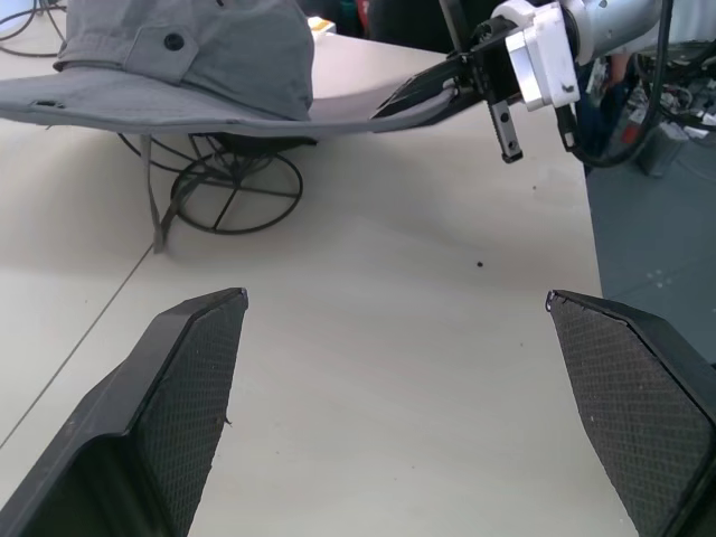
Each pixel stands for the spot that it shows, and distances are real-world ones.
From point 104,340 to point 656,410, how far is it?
33.3cm

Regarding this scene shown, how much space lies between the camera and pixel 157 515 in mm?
63

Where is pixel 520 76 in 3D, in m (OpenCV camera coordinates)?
(0.102, -0.122, 0.273)

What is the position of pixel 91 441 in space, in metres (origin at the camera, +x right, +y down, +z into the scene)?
(-0.034, 0.022, 0.056)

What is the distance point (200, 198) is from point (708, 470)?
1.329ft

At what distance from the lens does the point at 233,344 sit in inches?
3.61

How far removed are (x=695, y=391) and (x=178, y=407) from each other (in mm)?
75

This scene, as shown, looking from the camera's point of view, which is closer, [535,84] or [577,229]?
[535,84]

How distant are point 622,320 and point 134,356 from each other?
0.081 m

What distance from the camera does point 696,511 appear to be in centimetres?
6.2

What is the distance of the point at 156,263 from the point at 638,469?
1.167ft

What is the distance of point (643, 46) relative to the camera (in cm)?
29.7

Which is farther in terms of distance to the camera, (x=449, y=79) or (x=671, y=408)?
(x=449, y=79)

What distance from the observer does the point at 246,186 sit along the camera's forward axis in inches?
16.44

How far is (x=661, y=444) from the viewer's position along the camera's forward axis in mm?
66

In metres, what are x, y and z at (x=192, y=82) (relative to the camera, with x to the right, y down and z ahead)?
(-0.124, -0.142, 0.329)

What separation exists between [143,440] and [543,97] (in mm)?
290

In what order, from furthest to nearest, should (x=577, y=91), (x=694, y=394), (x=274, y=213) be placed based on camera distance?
(x=274, y=213)
(x=577, y=91)
(x=694, y=394)

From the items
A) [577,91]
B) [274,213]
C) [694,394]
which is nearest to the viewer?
[694,394]

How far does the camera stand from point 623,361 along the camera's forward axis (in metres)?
0.075

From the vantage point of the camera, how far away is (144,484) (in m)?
0.060

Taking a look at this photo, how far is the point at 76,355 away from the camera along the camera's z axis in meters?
0.302

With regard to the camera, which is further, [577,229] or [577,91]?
[577,229]
